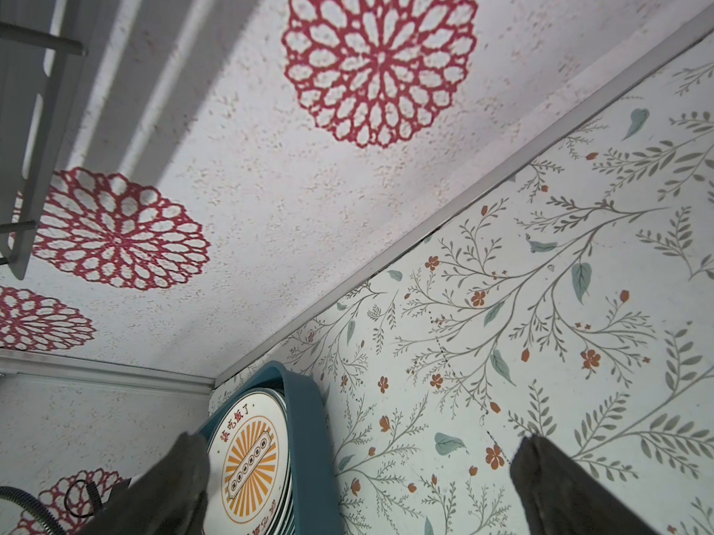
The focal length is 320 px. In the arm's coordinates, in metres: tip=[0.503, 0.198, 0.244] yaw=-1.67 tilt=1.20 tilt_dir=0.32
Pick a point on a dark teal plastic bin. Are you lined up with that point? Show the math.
Dark teal plastic bin: pixel (319, 530)
Going straight down, the gripper lands at: (597, 468)
Gap right in the picture ≈ -0.247 m
Gap up in the picture ≈ -0.044 m
Picture right, in the arm's axes = (cos(yaw), sin(yaw)) = (cos(-1.67), sin(-1.67)) = (-0.099, -0.995)
Picture up, in the arm's axes = (-sin(yaw), cos(yaw)) = (0.995, -0.099)
Move = gap right × picture right + gap up × picture up = -0.247 × (-0.099, -0.995) + (-0.044) × (0.995, -0.099) = (-0.019, 0.250) m
Goal = tip + move = (0.503, 0.198) + (-0.019, 0.250) = (0.484, 0.448) m
Length of the move = √((-0.019)² + 0.250²) = 0.251 m
Lined up (within 0.02 m)? 0.251 ≥ 0.02, so no
